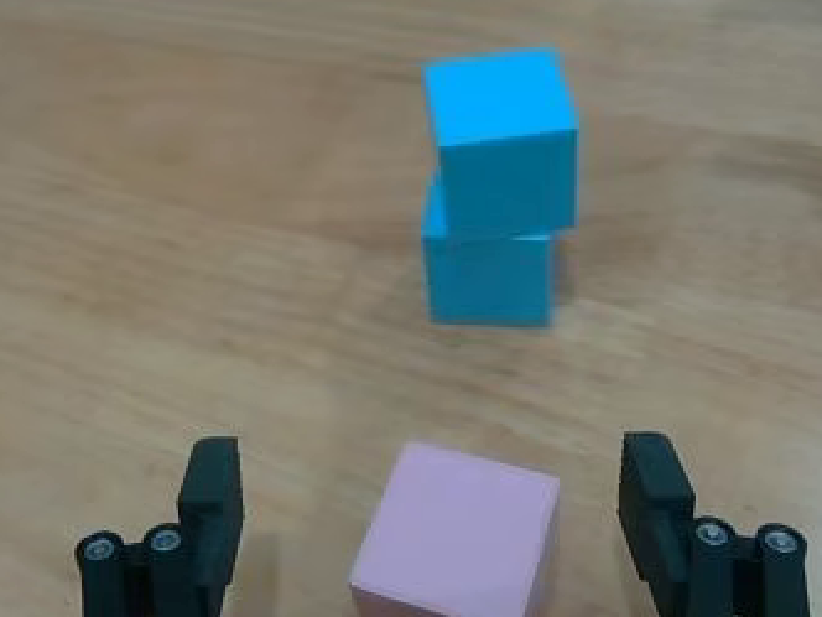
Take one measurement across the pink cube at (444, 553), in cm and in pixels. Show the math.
Actual span: about 3.1 cm
Endpoints: (366, 534), (544, 578)
Apparent span = sqrt((544 - 366)^2 + (578 - 534)^2) = 183 px
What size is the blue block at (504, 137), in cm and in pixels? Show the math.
Actual span: about 4.1 cm
Endpoints: (493, 56), (519, 235)
Apparent span = sqrt((519 - 493)^2 + (235 - 56)^2) = 181 px
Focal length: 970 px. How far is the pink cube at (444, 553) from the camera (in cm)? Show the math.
Depth = focal length * actual span / apparent span = 970 * 3.1 / 183 = 16.4 cm
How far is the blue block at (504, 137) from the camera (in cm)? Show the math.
Depth = focal length * actual span / apparent span = 970 * 4.1 / 181 = 22.0 cm
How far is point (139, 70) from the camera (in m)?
0.351
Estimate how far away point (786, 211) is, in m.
0.256
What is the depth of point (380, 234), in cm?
26.9
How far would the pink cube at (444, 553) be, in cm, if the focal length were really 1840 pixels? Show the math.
Depth = focal length * actual span / apparent span = 1840 * 3.1 / 183 = 31.2 cm
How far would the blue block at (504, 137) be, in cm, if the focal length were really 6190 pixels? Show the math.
Depth = focal length * actual span / apparent span = 6190 * 4.1 / 181 = 140.2 cm
